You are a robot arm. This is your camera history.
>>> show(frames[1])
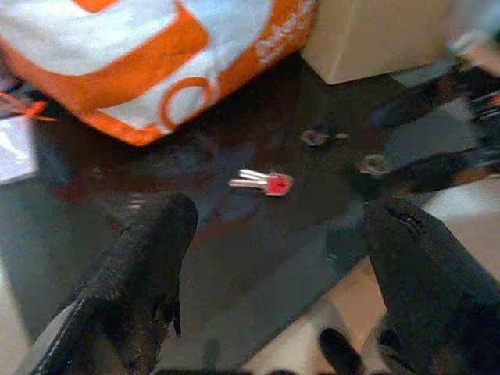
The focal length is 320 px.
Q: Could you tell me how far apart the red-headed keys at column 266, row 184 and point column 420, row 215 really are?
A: 0.210 meters
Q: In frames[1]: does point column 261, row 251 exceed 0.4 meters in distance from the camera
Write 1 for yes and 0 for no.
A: 0
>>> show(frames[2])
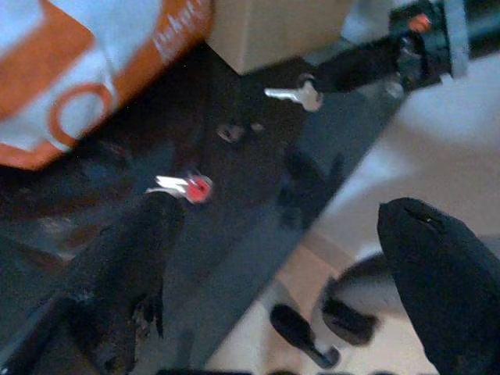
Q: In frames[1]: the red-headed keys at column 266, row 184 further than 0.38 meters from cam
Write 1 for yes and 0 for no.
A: 0
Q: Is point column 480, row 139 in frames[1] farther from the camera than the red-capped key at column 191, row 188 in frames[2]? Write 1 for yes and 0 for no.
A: 0
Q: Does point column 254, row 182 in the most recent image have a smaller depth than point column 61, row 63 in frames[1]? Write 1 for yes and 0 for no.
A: 0
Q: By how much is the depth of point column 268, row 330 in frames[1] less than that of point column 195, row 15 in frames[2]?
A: 0.082 meters
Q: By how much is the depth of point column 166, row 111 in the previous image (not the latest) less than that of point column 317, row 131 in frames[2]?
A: 0.057 meters
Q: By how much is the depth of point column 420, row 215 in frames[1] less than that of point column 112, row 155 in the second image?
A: 0.210 meters
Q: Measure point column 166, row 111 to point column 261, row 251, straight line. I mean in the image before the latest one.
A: 0.153 meters
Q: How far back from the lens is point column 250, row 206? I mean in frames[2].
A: 0.287 meters
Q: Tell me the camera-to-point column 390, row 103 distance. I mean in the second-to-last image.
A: 0.242 meters
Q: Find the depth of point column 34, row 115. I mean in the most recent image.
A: 0.230 meters
